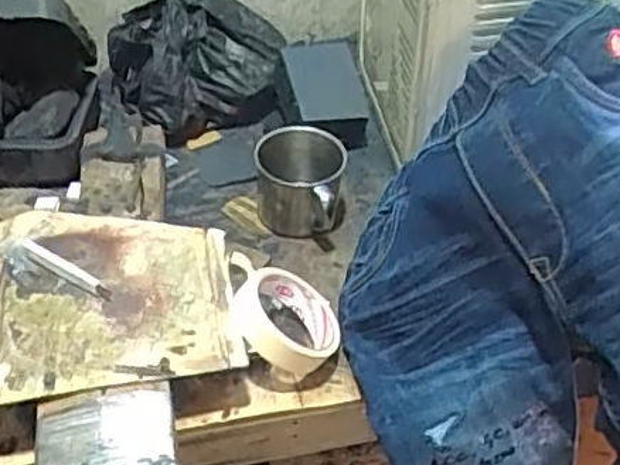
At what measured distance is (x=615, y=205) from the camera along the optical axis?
0.535 meters

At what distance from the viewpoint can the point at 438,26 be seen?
0.687m

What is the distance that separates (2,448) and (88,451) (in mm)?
118

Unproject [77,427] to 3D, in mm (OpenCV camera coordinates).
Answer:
(-165, 138, 558)

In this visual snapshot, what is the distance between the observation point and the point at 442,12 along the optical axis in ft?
2.226

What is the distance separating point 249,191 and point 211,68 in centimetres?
15.3

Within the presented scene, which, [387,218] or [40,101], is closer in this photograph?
[387,218]

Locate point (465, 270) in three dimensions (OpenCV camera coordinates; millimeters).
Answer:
(115, 29, 607)

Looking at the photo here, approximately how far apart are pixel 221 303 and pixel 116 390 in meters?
0.113

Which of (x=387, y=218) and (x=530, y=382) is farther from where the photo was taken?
(x=387, y=218)

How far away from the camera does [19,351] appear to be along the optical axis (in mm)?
601

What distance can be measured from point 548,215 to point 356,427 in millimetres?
250

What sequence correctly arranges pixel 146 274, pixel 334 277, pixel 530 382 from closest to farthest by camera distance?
pixel 530 382 → pixel 146 274 → pixel 334 277

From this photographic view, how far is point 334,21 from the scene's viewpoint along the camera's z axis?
3.561ft

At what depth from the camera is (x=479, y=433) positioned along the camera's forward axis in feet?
1.958

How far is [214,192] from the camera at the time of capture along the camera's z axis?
32.49 inches

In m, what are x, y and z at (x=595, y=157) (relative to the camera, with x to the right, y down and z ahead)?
(0.188, -0.049, 0.548)

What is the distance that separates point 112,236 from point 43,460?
0.687ft

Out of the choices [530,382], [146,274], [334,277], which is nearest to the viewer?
[530,382]

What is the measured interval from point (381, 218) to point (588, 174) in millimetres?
194

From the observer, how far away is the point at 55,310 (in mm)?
632

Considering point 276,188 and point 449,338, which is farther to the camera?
point 276,188

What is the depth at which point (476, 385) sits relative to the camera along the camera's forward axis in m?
0.601
